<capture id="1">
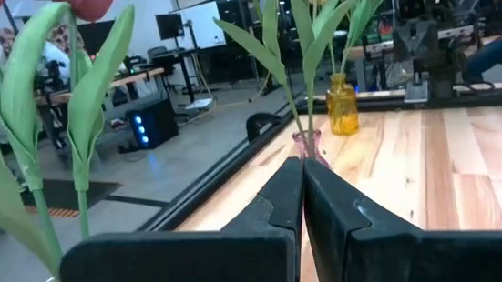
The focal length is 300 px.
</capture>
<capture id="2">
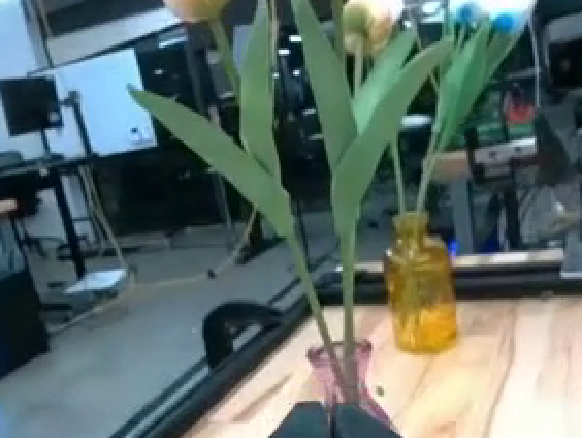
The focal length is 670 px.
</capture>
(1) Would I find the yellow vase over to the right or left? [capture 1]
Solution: right
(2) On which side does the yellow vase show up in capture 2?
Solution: right
